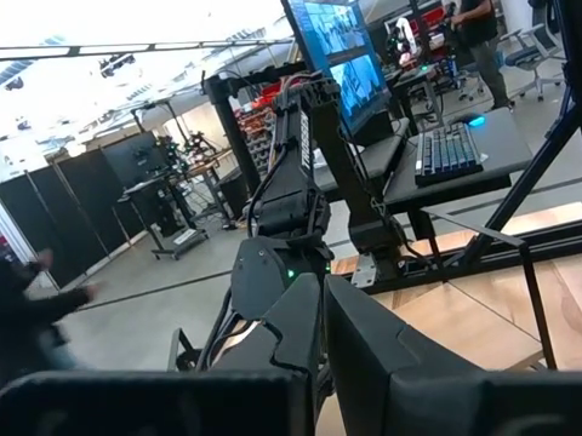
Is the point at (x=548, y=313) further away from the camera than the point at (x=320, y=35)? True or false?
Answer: False.
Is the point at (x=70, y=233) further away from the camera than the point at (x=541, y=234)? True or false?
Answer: True.
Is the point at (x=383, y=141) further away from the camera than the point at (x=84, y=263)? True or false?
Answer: False.
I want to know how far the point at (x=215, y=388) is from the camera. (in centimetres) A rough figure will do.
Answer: 3
